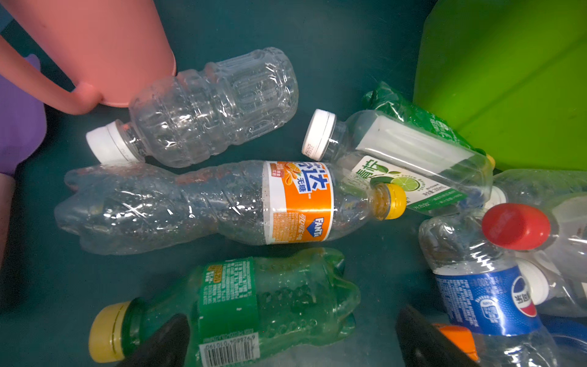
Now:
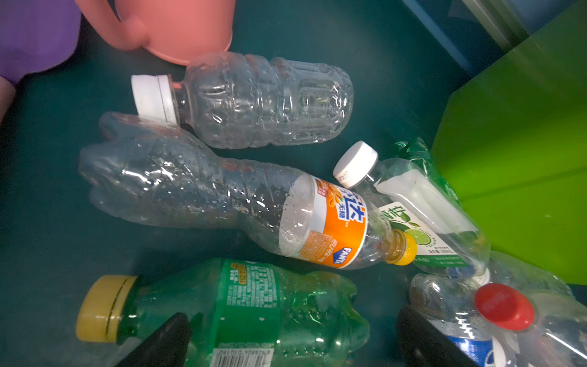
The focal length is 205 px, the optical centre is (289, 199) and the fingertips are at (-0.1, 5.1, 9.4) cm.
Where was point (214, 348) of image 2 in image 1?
[200, 344]
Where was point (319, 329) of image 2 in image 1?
[303, 304]
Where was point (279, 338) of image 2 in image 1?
[260, 322]
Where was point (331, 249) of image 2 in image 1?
[302, 224]
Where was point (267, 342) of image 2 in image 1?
[249, 328]
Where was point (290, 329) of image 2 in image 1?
[271, 312]
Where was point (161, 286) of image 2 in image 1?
[153, 303]
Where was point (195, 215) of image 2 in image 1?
[167, 233]
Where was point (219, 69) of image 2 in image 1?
[152, 98]
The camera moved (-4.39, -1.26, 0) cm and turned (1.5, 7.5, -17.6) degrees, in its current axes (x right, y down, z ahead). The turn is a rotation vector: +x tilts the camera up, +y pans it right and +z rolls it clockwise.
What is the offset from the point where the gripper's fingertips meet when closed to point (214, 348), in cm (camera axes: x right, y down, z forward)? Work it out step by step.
Same point in image 1: (200, 344)
Lens distortion: small
With the camera's turn undone = (200, 344) rotated by (-1.5, -7.5, 17.6) degrees = (118, 323)
Parallax in x = 118 - 214 = -96 px
Pixels from centre = 118 - 289 = -171 px
Depth = (focal length · move right - pixels from centre · move ahead) / parallax = (205 · (-4.39) - (-171) · 0) / (-96) = (-899.95 - 0) / (-96) = -899.95 / (-96) = 9.4 cm
Right of the camera ≈ -3.4 cm
Down from the camera ≈ 6.3 cm
Offset = (right, down, depth) - fingertips = (-3.4, 6.3, 9.4) - (-0.1, 5.1, 9.4) = (-3.3, 1.2, 0.0) cm
Between the fingers? maybe
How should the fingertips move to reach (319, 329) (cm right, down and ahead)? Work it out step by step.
Same point in image 1: (303, 304)
Lens distortion: small
With the camera's turn undone = (303, 304) rotated by (-1.5, -7.5, 17.6) degrees = (242, 307)
Parallax in x = 242 - 319 = -77 px
Pixels from centre = 242 - 289 = -47 px
Depth = (focal length · move right - pixels from centre · move ahead) / parallax = (205 · (-4.39) - (-47) · 0) / (-77) = (-899.95 - 0) / (-77) = -899.95 / (-77) = 11.7 cm
Right of the camera ≈ 1.8 cm
Down from the camera ≈ 6.9 cm
Offset = (right, down, depth) - fingertips = (1.8, 6.9, 11.7) - (-0.1, 5.1, 9.4) = (1.9, 1.8, 2.3) cm
Between the fingers? no
